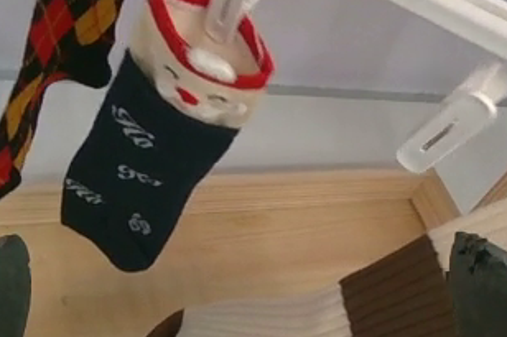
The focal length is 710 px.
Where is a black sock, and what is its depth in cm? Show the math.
Position in the image: (152, 150)
Opposite edges: (88, 138), (186, 201)
Size in the image = √((186 - 88)² + (201 - 138)²) = 117 px
Physical size ≈ 7.1 cm
Distance = focal length · physical size / size in the image = 710 · 7.1 / 117 = 43.1 cm
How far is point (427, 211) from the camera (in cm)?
82.5
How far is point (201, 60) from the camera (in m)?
0.352
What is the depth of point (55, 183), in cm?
65.5
